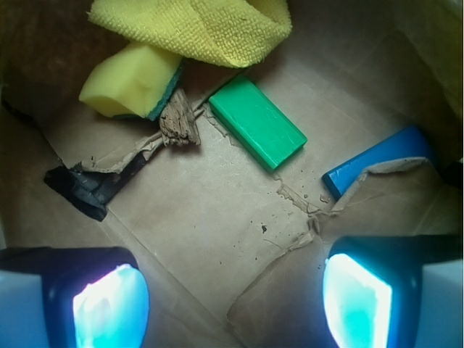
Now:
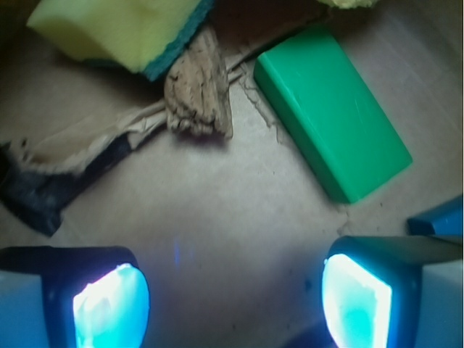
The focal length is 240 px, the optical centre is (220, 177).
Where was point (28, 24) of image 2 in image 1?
[80, 99]
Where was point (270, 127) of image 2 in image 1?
[225, 137]
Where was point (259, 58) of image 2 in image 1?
[209, 99]
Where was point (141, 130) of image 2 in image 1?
[149, 148]
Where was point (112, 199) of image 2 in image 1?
[137, 193]
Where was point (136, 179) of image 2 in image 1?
[150, 179]
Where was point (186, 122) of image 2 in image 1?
[173, 140]
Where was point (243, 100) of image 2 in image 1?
[207, 124]
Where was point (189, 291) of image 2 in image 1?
[189, 243]
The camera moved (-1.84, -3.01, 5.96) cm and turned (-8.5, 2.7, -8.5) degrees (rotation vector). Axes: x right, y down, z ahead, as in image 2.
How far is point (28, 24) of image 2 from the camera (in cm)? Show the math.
Match in image 1: (80, 99)
Lens distortion: too large to triangulate
Estimated depth: about 7.4 cm
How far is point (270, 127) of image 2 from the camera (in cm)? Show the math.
Match in image 1: (225, 137)
Lens distortion: small
Without the rotation = (225, 137) rotated by (8.5, -2.7, 8.5) degrees = (222, 100)
Disparity in x = 222 - 270 = -48 px
Pixels from centre = 222 - 220 = 2 px
Depth = (focal length * move right - pixels from centre * move ahead) / disparity = (240 * (-1.84) - 2 * 5.96) / (-48) = (-441.6 - 11.92) / (-48) = -453.52 / (-48) = 9.4 cm
